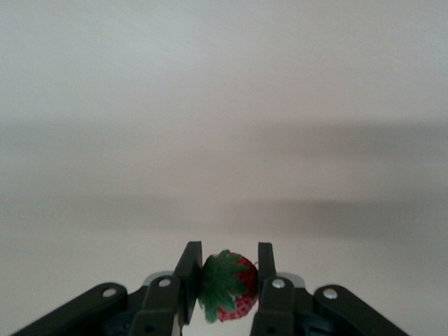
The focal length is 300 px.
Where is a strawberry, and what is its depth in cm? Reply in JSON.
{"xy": [228, 285], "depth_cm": 13.4}
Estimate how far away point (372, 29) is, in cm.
24.5
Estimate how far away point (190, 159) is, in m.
0.286
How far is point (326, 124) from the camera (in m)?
0.268
